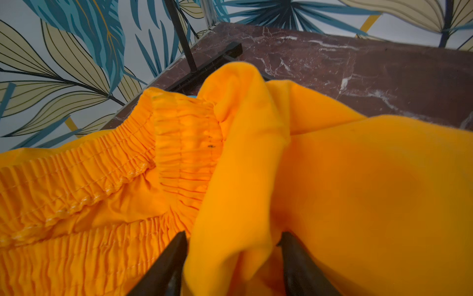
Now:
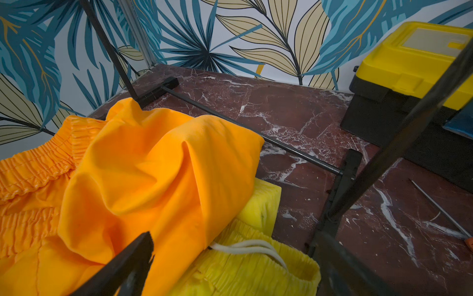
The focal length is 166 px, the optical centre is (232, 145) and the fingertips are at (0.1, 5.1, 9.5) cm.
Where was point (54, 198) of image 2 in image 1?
[129, 208]
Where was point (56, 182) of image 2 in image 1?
[130, 185]
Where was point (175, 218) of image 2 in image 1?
out of view
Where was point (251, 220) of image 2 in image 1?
out of view
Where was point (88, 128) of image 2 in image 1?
[178, 114]
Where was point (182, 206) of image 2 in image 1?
out of view
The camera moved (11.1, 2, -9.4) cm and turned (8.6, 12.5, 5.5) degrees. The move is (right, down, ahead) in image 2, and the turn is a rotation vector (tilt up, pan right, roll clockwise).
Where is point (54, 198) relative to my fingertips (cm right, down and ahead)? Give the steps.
Match in image 1: (129, 208)
Lens distortion: small
Without the rotation = (129, 208) rotated by (-8.6, -12.5, -5.5) degrees = (67, 269)
Disparity in y = 269 - 198 = 71 px
Pixels from centre = 269 - 145 = 124 px
Depth = (focal length * move down - pixels from centre * move ahead) / disparity = (166 * 2 - 124 * (-9.4)) / 71 = (332 - (-1165.6)) / 71 = 1497.6 / 71 = 21.1 cm
Right of the camera: about -22.7 cm
Down from the camera: about 6.2 cm
Offset = (right, down, depth) - fingertips = (-22.7, 6.2, 21.1) - (0.1, 5.1, 9.5) = (-22.8, 1.1, 11.6) cm
Between the fingers? no
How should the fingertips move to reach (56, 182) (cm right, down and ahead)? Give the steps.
Match in image 1: (130, 185)
Lens distortion: small
Without the rotation = (130, 185) rotated by (-8.6, -12.5, -5.5) degrees = (70, 238)
Disparity in y = 238 - 182 = 56 px
Pixels from centre = 238 - 145 = 93 px
Depth = (focal length * move down - pixels from centre * move ahead) / disparity = (166 * 2 - 93 * (-9.4)) / 56 = (332 - (-874.2)) / 56 = 1206.2 / 56 = 21.5 cm
Right of the camera: about -22.9 cm
Down from the camera: about 4.5 cm
Offset = (right, down, depth) - fingertips = (-22.9, 4.5, 21.5) - (0.1, 5.1, 9.5) = (-23.0, -0.6, 12.0) cm
Between the fingers? no
